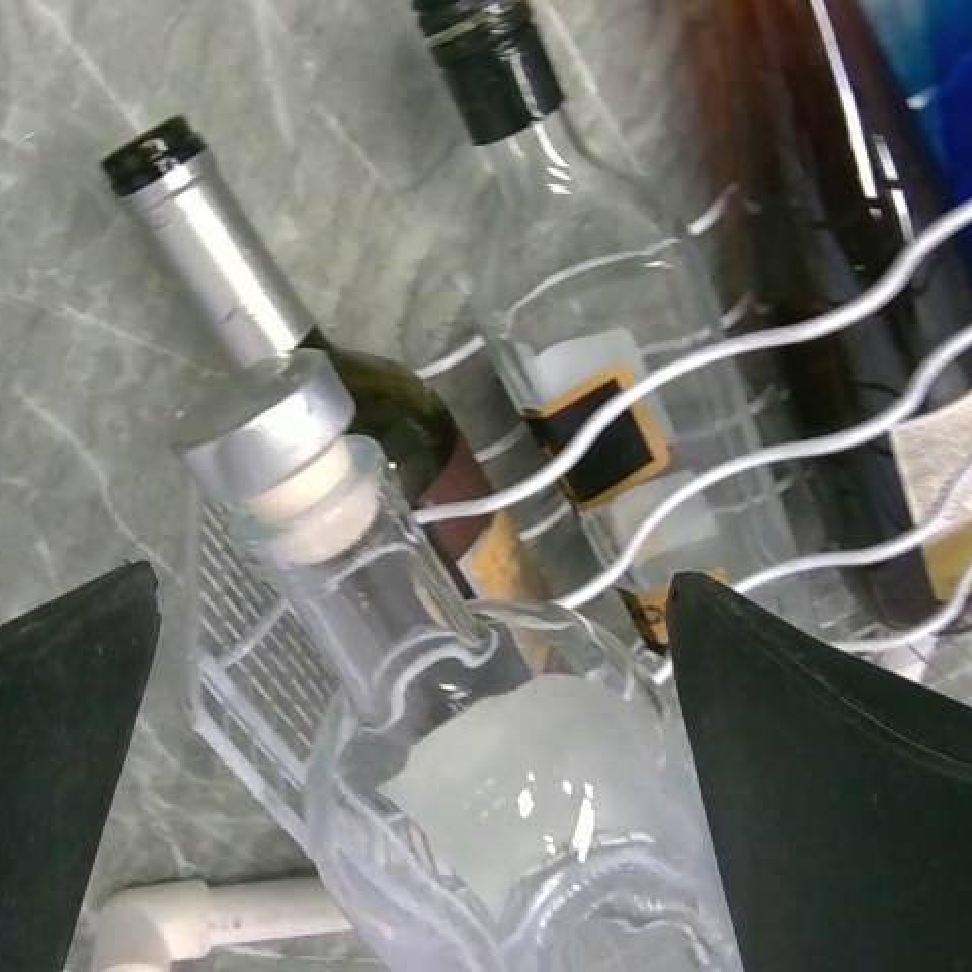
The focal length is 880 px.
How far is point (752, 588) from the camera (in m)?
0.296
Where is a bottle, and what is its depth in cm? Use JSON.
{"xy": [503, 811], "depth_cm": 18.8}
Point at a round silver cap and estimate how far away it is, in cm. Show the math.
Position in the image: (270, 416)
Edge pixels: (191, 471), (337, 373)
Size in pixels = √((337 - 191)² + (471 - 373)²) = 176 px
Real size ≈ 3.1 cm
Depth = focal length × real size / size in pixels = 880 × 3.1 / 176 = 15.5 cm
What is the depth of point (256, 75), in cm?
27.2
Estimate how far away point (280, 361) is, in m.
0.165
